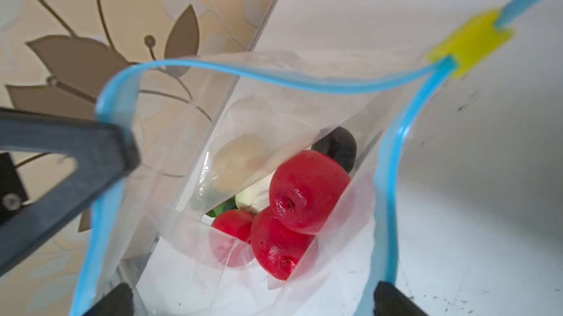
The red fruit at (311, 180): how far in front of the fingers, along the direction the hand points?
A) 8.9 cm B) 4.6 cm
A) 8.9 cm
What's the sideways correction so the jaws line up with the red fruit at (311, 180)?
A) right: 4.3 cm B) left: 4.3 cm
A) right: 4.3 cm
